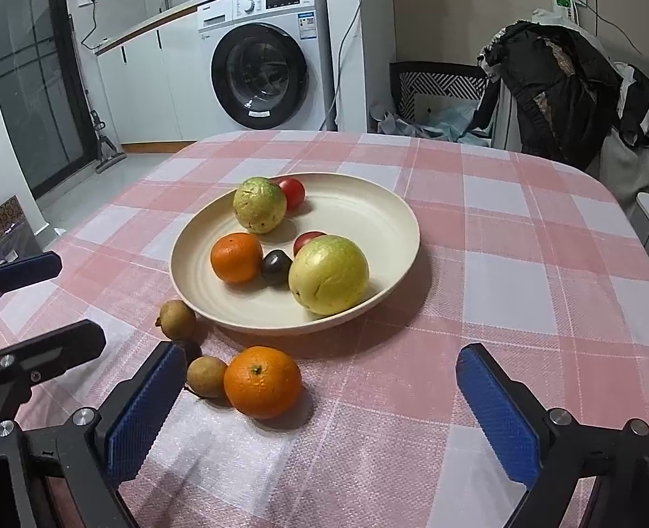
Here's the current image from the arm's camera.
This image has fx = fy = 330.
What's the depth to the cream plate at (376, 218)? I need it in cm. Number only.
28.0

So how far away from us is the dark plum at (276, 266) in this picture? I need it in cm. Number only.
22.7

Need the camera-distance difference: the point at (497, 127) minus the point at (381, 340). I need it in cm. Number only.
83.6

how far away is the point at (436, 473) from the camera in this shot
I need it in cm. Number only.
13.0

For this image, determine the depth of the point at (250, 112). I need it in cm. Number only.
125.3

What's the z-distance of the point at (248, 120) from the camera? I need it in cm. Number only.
128.6

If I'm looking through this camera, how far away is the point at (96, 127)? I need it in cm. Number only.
174.2

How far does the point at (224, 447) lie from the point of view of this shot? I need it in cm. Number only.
15.0

